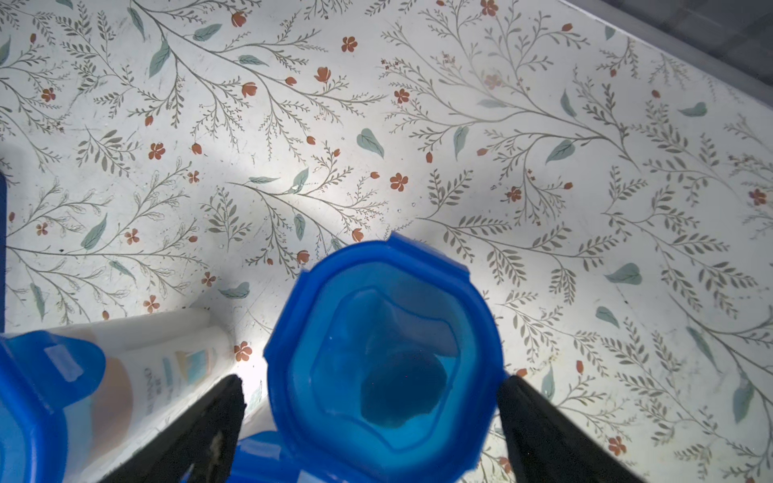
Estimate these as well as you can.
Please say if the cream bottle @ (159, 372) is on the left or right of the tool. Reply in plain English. Relative to the end effector, the cream bottle @ (159, 372) falls on the left.
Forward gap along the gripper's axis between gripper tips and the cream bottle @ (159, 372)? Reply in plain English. Depth-wise, along the approach, the cream bottle @ (159, 372) lies in front of the fingers by 4.4 cm.
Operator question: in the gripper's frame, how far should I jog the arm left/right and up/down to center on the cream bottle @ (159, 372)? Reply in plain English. The alignment correction needed for the cream bottle @ (159, 372) in the gripper's own frame is 12.6 cm to the left and 4.9 cm down.
